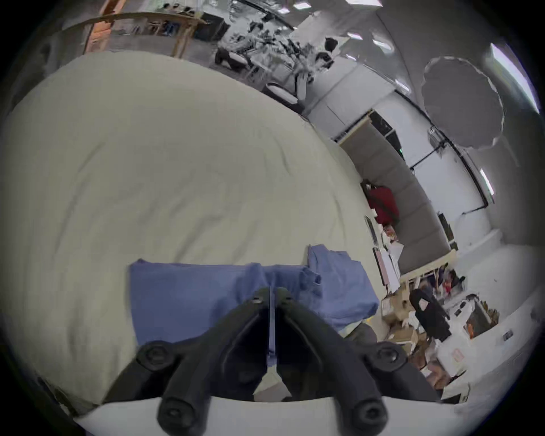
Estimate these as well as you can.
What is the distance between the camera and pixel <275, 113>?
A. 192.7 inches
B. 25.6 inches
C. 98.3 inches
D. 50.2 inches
B
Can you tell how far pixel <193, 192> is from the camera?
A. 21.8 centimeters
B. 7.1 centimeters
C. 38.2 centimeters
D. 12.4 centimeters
A
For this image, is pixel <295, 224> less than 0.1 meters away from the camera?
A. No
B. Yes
A
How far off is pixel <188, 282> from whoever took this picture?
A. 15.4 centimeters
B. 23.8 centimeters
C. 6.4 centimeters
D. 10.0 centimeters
A
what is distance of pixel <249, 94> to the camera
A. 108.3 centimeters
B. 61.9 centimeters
B
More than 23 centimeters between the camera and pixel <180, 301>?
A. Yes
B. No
B
